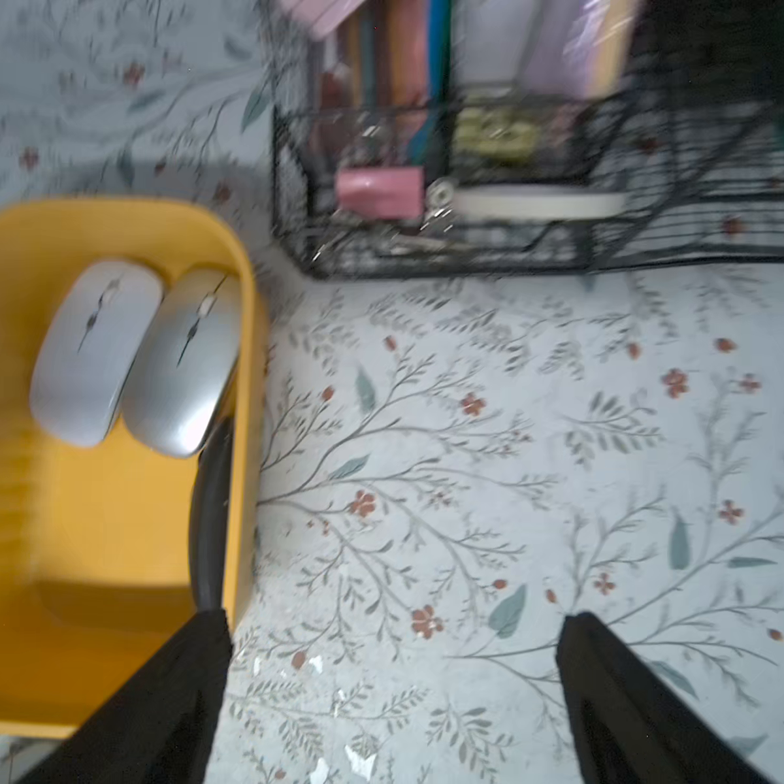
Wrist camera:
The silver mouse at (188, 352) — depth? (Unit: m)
0.262 metres
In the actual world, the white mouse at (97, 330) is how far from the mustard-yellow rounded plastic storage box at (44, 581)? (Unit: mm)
148 millimetres
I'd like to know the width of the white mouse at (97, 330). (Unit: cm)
5.5 centimetres
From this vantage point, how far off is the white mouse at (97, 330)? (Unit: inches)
10.4 inches
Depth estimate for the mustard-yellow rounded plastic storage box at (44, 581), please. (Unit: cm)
27.1 centimetres
